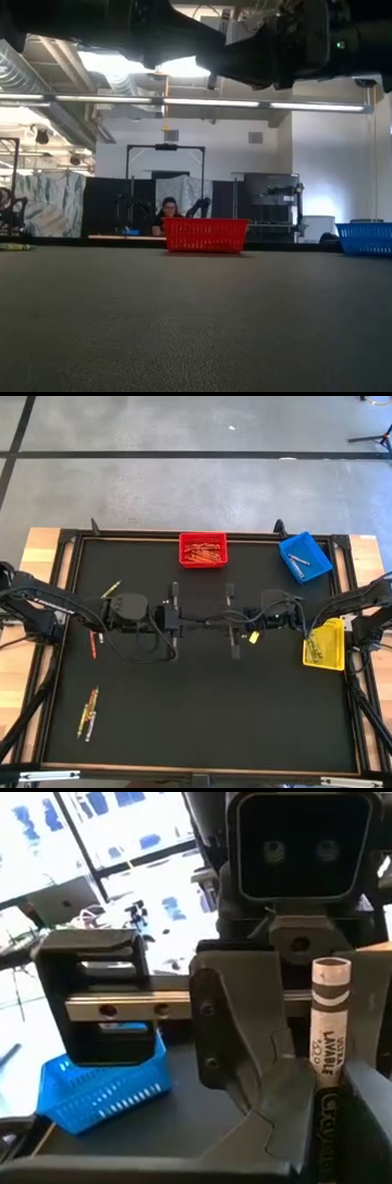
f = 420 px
* **the point at x=298, y=803 → the slim grey paper-wrapped crayon @ x=326, y=1080 length (mm):** 83
* **lens-to-slim grey paper-wrapped crayon @ x=326, y=1080 distance (mm):** 88
* **nearer of the point at x=166, y=821 and the point at x=298, y=803:** point at x=298, y=803
* **the point at x=131, y=1004 z-depth (mm):** 156
